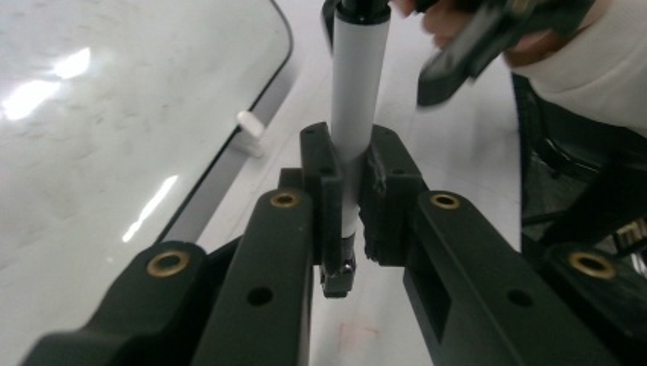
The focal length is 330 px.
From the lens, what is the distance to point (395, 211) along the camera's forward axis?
0.283 feet

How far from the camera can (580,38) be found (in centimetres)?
21.2

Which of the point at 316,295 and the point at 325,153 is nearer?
the point at 325,153

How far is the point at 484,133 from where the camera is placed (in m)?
0.33

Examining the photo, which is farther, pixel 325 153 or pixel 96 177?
pixel 96 177

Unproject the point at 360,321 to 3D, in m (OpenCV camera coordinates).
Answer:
(0.023, 0.085, 0.203)

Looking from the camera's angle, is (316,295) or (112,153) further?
(316,295)

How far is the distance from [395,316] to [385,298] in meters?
0.01

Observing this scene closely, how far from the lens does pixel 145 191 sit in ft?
0.57

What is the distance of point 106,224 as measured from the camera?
0.16 metres

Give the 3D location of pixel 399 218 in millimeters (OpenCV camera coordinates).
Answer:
(20, 9, 87)

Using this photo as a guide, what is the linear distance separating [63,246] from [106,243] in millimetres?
16

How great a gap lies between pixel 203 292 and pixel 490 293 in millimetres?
50

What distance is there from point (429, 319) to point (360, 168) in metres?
0.05

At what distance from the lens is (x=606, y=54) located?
213 mm

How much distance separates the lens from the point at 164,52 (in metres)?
0.20

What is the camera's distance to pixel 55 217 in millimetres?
144
